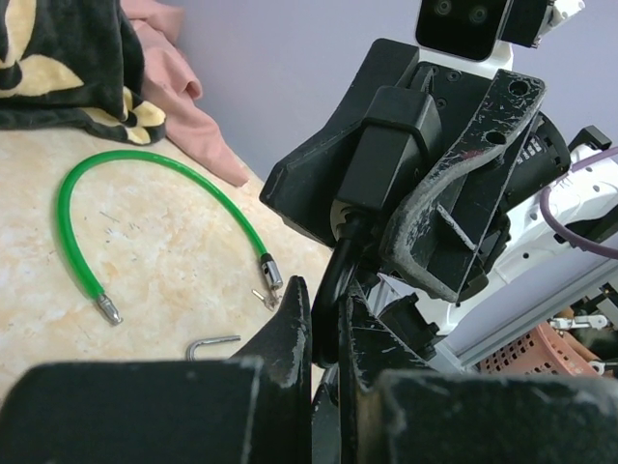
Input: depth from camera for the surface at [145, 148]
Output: approximately 63.1 cm
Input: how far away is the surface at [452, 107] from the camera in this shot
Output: approximately 18.8 cm
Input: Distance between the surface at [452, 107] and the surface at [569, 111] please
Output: approximately 66.8 cm
